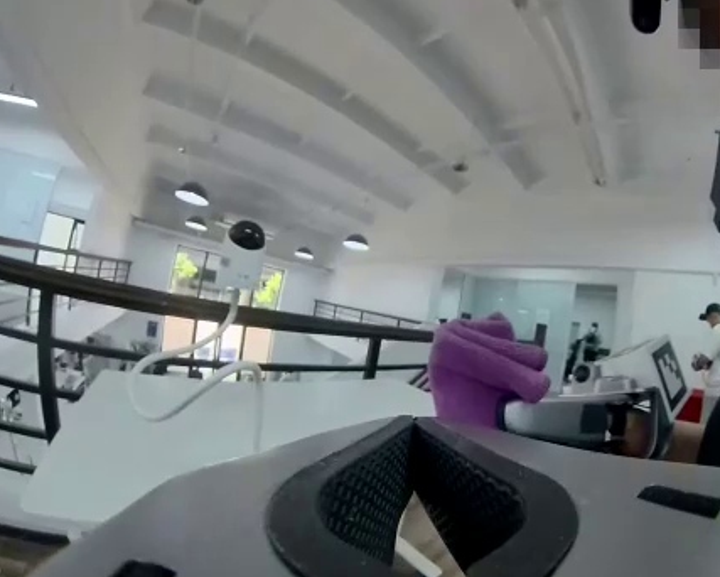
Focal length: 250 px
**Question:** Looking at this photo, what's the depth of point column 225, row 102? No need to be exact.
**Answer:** About 358 centimetres from the camera.

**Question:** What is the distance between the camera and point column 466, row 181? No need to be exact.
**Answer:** Approximately 465 centimetres.

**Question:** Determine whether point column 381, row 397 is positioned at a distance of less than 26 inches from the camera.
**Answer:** no

